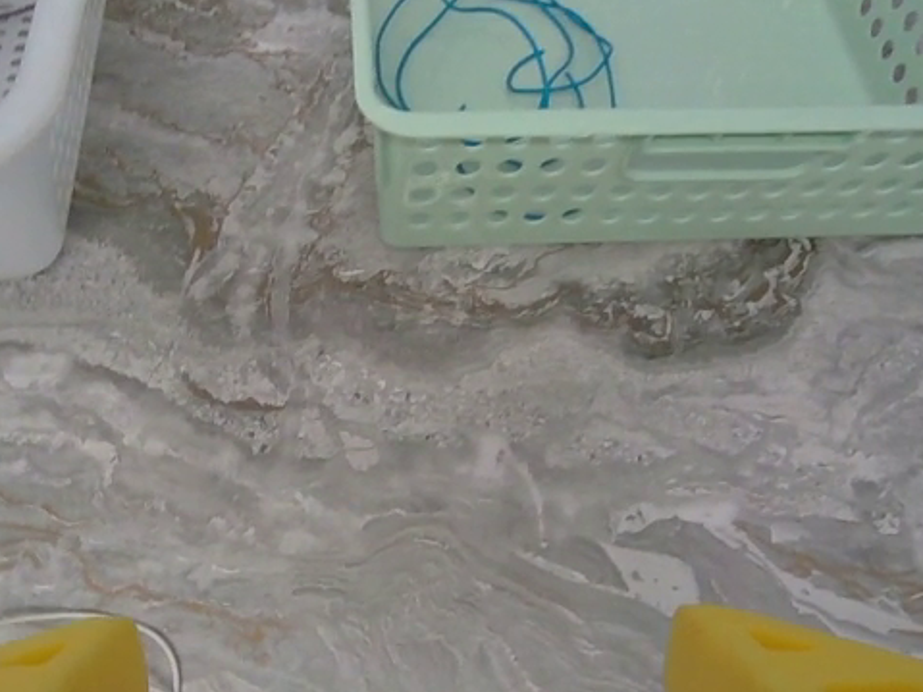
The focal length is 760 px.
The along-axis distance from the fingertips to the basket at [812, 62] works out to 32.0 centimeters.
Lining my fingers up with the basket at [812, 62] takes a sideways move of 20.2 centimeters right.
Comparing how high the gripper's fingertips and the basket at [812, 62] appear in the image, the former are lower.
